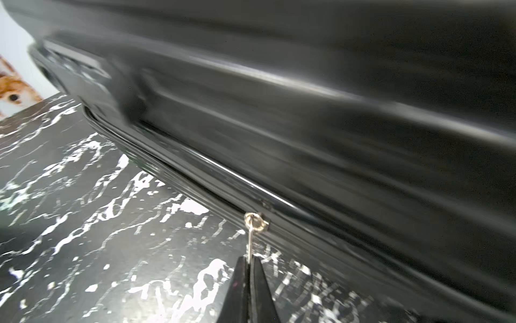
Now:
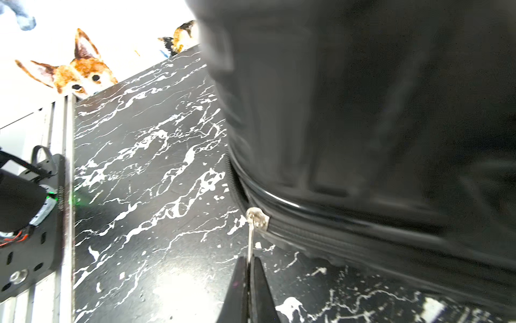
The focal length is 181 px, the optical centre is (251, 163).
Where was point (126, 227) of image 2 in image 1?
[54, 240]
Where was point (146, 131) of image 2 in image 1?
[76, 144]
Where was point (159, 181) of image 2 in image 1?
[91, 189]
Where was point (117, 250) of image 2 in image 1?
[45, 263]
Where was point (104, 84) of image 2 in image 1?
[25, 103]
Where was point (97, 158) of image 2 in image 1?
[19, 179]
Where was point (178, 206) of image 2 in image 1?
[112, 208]
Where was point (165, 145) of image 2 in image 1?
[98, 155]
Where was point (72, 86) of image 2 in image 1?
out of view
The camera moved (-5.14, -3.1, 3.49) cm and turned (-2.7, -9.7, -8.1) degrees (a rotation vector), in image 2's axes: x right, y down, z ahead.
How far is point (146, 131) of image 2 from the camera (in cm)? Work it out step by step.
In image 1: (76, 144)
Lens distortion: small
Corrected for the turn = (76, 144) rotated by (2.7, 9.7, 8.1) degrees = (130, 119)
Parallax in x = 130 − 146 = -16 px
Pixels from centre = 130 − 251 = -121 px
Depth = (focal length × move right − pixels from centre × move ahead) ÷ parallax = (181 × (-5.14) − (-121) × 3.49) ÷ (-16) = (-930.34 − (-422.29)) ÷ (-16) = -508.05 ÷ (-16) = 31.8 cm
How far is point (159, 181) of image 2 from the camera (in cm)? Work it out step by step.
In image 1: (91, 189)
Lens distortion: small
Corrected for the turn = (91, 189) rotated by (2.7, 9.7, 8.1) degrees = (138, 160)
Parallax in x = 138 − 159 = -21 px
Pixels from centre = 138 − 251 = -113 px
Depth = (focal length × move right − pixels from centre × move ahead) ÷ parallax = (181 × (-5.14) − (-113) × 3.49) ÷ (-21) = (-930.34 − (-394.37)) ÷ (-21) = -535.97 ÷ (-21) = 25.5 cm
